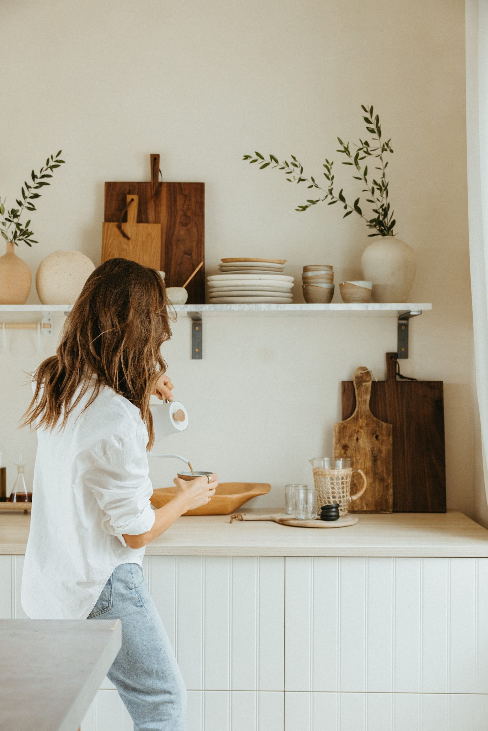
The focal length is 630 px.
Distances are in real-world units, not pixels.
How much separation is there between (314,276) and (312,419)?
1.70 ft

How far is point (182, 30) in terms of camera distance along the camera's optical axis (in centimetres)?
230

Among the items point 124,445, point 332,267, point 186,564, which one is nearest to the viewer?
point 124,445

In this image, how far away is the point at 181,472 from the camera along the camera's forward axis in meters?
2.30

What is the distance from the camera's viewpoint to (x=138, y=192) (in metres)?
2.29

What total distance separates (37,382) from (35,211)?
1.12 m

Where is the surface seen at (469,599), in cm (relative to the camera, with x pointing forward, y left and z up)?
(170, -61, -63)

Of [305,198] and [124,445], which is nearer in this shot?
[124,445]

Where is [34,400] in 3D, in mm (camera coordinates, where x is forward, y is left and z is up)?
(1408, 468, -78)

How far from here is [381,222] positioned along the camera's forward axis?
2.18 meters

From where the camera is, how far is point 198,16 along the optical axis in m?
2.29

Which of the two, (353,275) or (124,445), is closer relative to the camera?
(124,445)

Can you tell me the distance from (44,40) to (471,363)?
1.95 meters

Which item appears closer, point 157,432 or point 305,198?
point 157,432

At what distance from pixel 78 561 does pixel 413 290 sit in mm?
1503

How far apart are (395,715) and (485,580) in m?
0.44

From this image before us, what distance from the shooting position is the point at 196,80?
2.29 m

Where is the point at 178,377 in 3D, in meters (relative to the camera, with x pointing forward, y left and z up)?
(2.30, 0.24, -0.05)

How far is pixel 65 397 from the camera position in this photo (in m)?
1.32

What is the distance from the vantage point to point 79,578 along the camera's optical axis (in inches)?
52.0

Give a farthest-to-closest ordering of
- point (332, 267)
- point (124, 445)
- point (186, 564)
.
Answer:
point (332, 267) → point (186, 564) → point (124, 445)

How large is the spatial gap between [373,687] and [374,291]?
3.95 feet

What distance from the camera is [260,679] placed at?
5.61 feet
